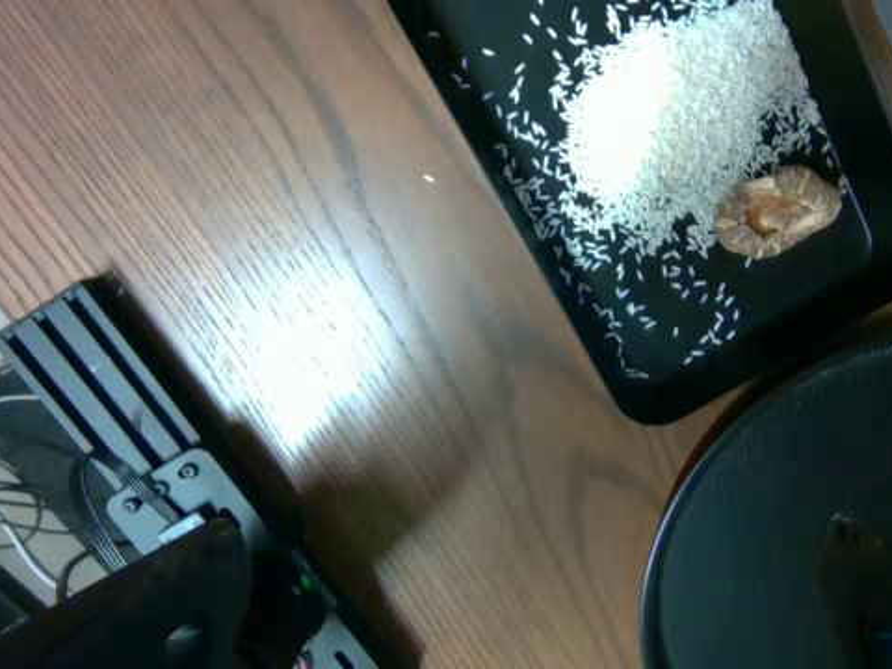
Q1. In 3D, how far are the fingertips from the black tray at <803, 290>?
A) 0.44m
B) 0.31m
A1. B) 0.31m

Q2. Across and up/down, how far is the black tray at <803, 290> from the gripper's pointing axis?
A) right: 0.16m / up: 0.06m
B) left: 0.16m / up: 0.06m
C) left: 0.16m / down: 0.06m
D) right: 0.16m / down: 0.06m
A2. D) right: 0.16m / down: 0.06m

